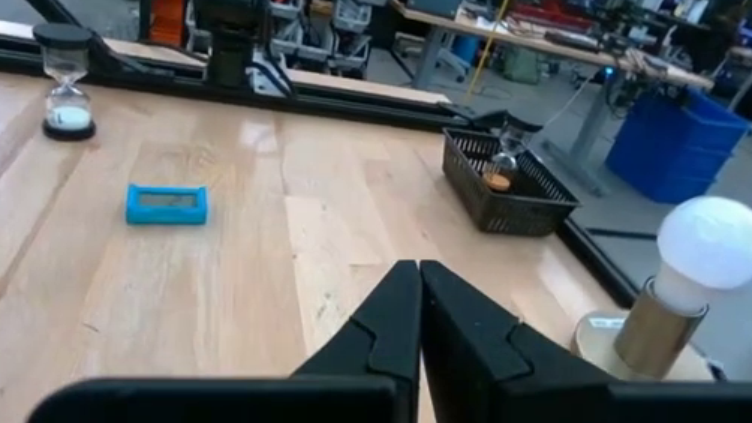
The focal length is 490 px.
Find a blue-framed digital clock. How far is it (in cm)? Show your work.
Position in the image: (162, 206)
Edges: (126, 204), (205, 204)
Size in the image = 205 − 126 = 79 px
Actual size ≈ 6.0 cm
Depth = focal length × actual size / size in the image = 490 × 6.0 / 79 = 37.2 cm
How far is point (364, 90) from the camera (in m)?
0.80
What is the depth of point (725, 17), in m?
4.39
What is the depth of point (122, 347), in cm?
29.1
